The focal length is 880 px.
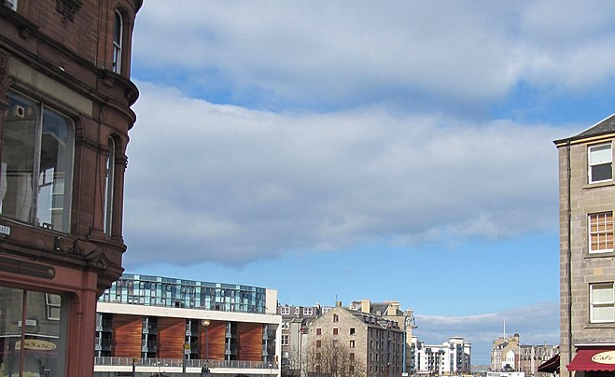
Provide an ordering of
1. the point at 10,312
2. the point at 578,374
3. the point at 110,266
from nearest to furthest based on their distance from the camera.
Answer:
the point at 10,312
the point at 110,266
the point at 578,374

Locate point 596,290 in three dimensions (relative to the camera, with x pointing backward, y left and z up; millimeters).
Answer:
(-34358, -11437, -4040)

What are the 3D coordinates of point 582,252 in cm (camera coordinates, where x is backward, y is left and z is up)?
(-3476, -1100, -255)

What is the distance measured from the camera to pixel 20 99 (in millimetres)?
22111

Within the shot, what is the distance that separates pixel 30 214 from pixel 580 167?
2242 cm

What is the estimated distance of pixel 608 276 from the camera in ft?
111

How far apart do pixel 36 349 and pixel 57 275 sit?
1.93m

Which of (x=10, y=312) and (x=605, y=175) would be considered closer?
(x=10, y=312)

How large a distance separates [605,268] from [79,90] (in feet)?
69.7

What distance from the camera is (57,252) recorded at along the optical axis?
22.7 m

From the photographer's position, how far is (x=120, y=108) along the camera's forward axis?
2624cm

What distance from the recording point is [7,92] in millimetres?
21427

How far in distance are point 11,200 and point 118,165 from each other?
18.1ft

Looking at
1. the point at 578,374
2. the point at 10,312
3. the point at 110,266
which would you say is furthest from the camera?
the point at 578,374

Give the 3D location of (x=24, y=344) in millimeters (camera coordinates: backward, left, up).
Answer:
(-21977, 7033, -3891)

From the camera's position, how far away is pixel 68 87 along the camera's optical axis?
23.9 m

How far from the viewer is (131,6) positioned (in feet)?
90.3

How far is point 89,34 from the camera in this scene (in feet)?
81.9

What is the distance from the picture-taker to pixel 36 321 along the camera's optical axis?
22.4 metres

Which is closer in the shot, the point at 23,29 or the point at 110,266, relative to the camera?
the point at 23,29

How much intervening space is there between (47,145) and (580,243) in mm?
21532

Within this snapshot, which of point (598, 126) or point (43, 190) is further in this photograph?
point (598, 126)

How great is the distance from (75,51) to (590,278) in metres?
21.5
